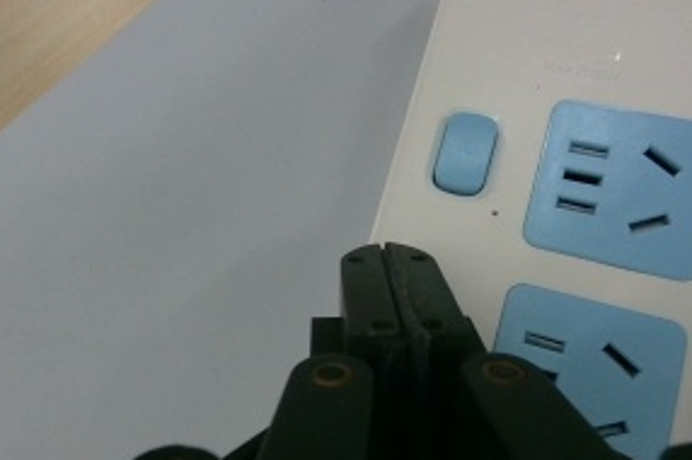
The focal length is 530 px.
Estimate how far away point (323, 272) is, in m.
0.150
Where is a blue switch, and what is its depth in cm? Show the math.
Position in the image: (465, 153)
Edges: (454, 191), (475, 114)
Span in pixels = √((475 − 454)² + (191 − 114)²) = 80 px
Actual span ≈ 1.8 cm
Depth = focal length × actual span / span in pixels = 530 × 1.8 / 80 = 11.9 cm
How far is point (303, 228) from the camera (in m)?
0.155
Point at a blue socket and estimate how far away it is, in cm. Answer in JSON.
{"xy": [625, 190], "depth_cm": 10.9}
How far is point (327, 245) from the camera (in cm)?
15.2
